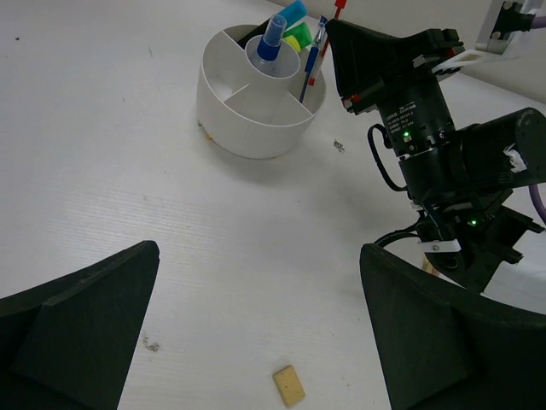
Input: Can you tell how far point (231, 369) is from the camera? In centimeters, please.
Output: Measured from the camera, point (231, 369) is 33.9 centimeters away.
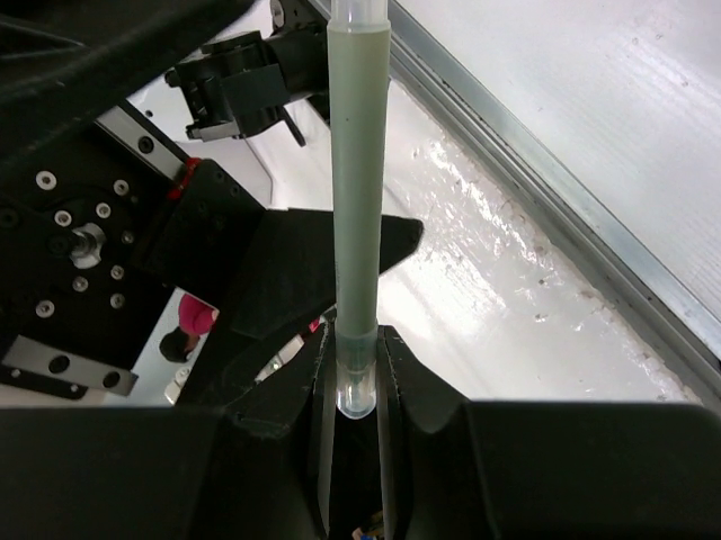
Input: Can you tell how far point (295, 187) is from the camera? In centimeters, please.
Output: Measured from the camera, point (295, 187) is 70.3 centimeters away.
